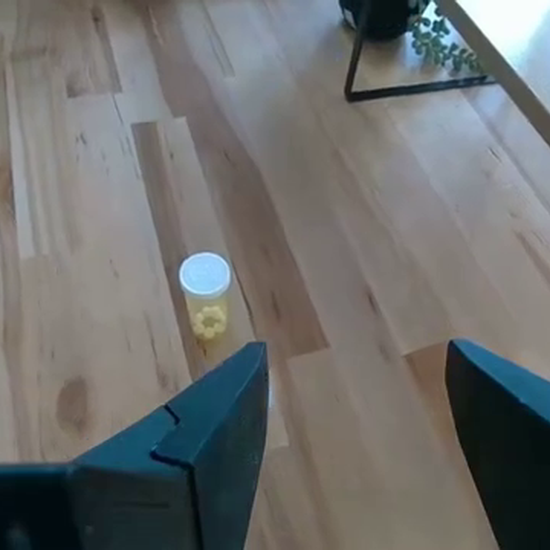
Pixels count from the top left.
Can you estimate how wide the small yellow bottle actually is? In centimeters, please. Leave out the unit.

2.1

Range to the small yellow bottle? In centimeters, please. Leave out the unit.

26.6

